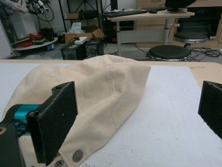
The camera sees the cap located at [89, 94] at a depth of twenty centimetres.
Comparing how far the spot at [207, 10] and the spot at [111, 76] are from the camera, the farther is the spot at [207, 10].
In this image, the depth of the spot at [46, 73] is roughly twenty-two centimetres.
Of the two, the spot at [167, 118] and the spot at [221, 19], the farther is the spot at [221, 19].
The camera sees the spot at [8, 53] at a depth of two hundred thirty-three centimetres.
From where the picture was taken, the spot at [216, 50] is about two hundred twenty-four centimetres away.
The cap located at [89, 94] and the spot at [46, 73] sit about seven centimetres from each other.
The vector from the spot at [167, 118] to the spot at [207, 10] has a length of two hundred sixty-three centimetres.
